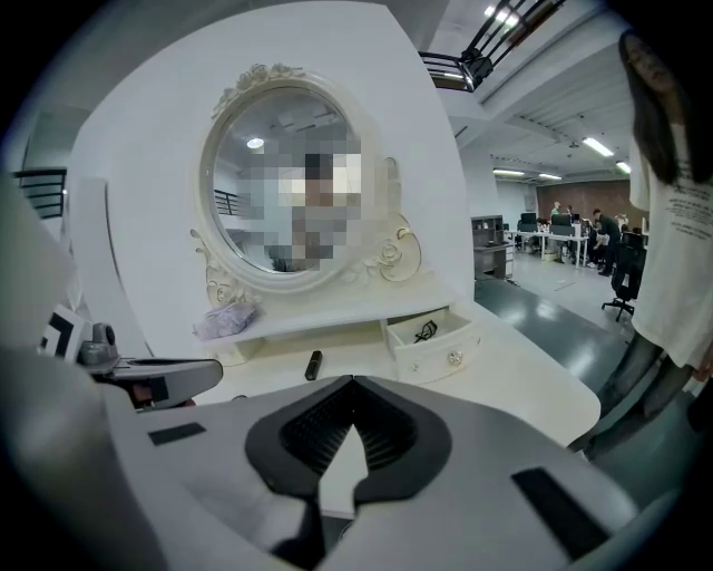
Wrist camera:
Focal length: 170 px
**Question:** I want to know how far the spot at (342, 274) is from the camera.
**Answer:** 0.426 meters or so.

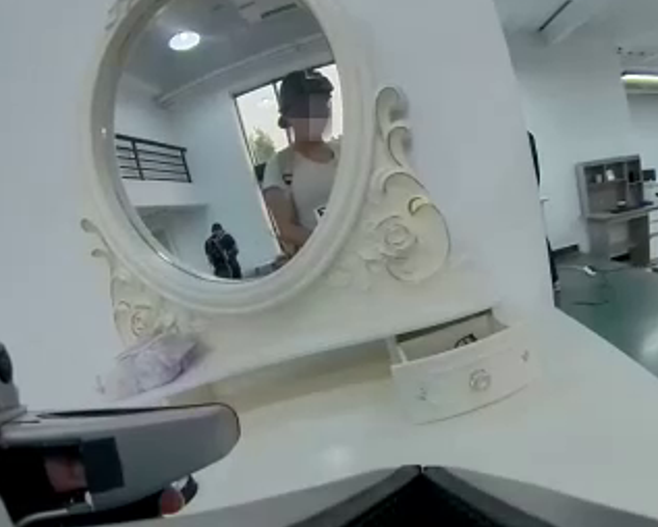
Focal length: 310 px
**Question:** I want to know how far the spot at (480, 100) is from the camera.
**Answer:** 0.457 meters or so.

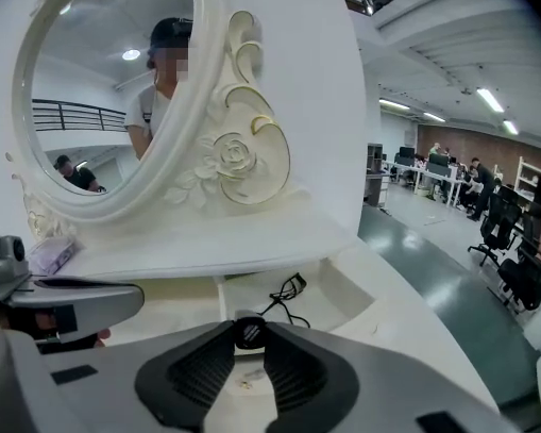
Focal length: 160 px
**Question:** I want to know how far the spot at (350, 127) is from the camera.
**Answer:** 0.283 meters or so.

